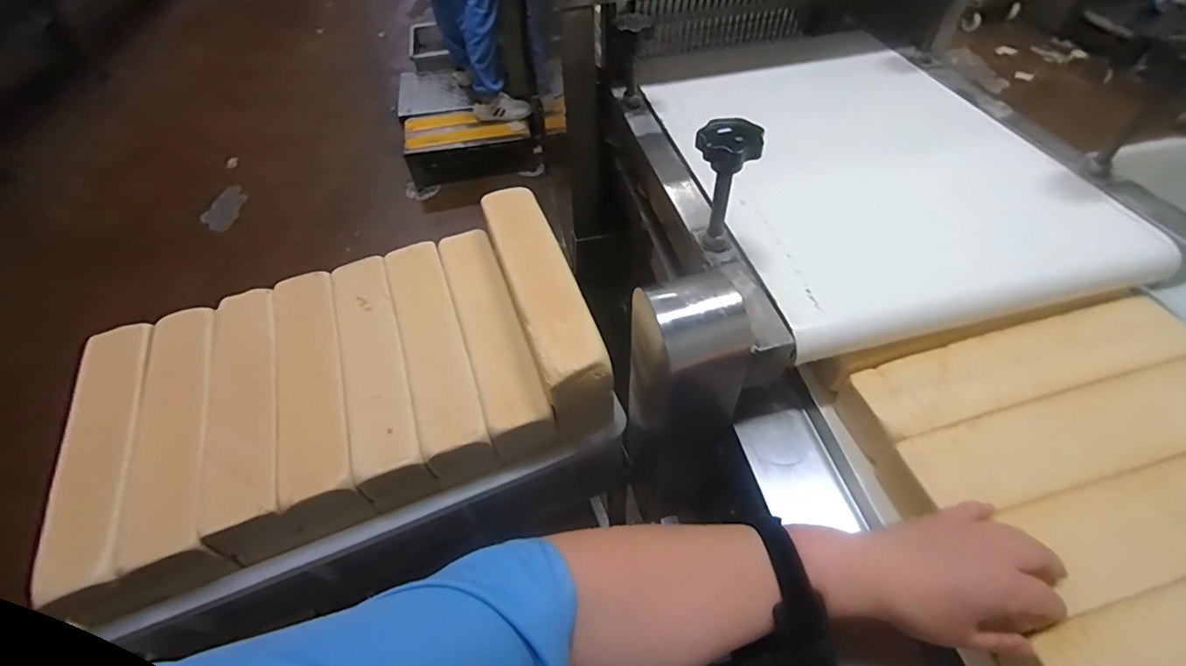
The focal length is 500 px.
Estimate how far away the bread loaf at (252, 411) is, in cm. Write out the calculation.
Opposite edges: (222, 300), (258, 562)
Actual size ≈ 33.4 cm
Size in pixels = √((258 − 222)² + (562 − 300)²) = 264 px
Depth = focal length × actual size / size in pixels = 500 × 33.4 / 264 = 63.3 cm
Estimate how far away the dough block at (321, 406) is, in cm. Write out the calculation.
Opposite edges: (281, 282), (329, 534)
Actual size ≈ 33.4 cm
Size in pixels = √((329 − 281)² + (534 − 282)²) = 257 px
Depth = focal length × actual size / size in pixels = 500 × 33.4 / 257 = 65.0 cm
